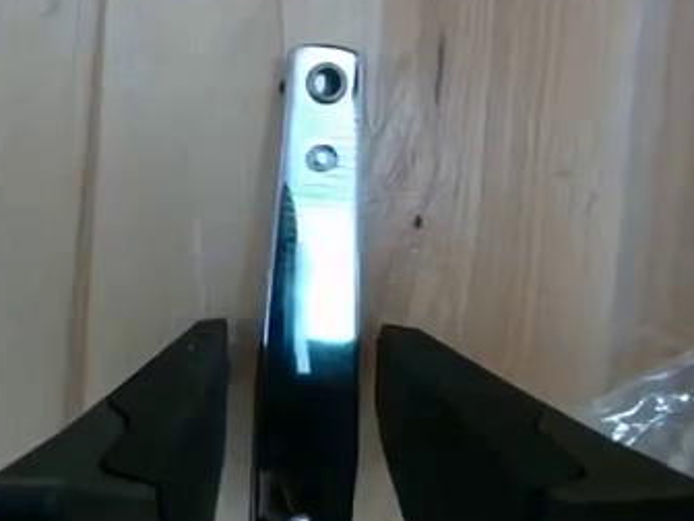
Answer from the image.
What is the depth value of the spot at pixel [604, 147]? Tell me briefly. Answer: Close to 4.6 in.
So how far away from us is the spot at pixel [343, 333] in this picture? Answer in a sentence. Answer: That's 4.1 in.
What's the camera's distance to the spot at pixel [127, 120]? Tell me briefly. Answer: 3.9 in from the camera.
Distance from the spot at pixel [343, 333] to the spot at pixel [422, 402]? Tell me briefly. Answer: Roughly 0.8 in in a straight line.
